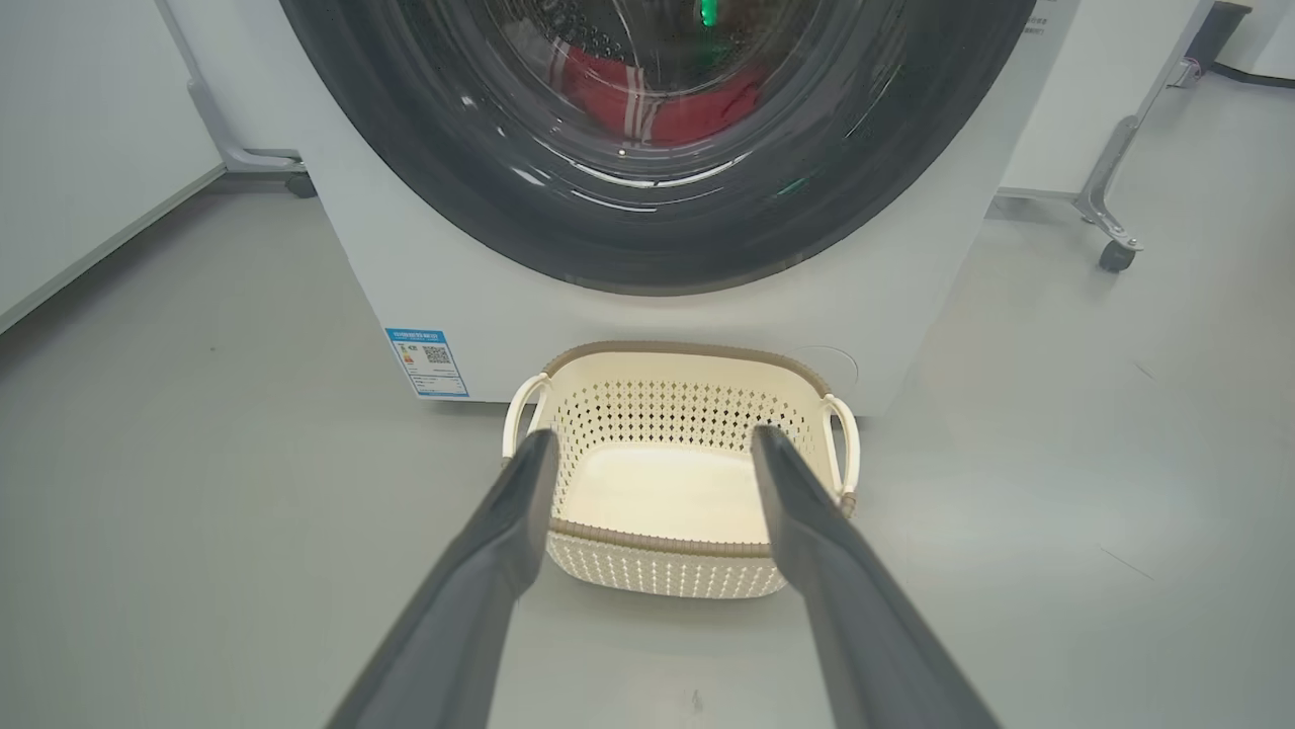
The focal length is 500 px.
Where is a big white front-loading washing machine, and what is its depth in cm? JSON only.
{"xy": [681, 170], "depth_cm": 40.2}
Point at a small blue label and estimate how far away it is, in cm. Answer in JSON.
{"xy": [420, 345], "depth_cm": 54.2}
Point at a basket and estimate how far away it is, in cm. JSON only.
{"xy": [654, 406], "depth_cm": 55.2}
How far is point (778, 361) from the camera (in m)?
0.497
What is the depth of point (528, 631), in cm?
44.6
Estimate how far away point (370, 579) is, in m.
0.472
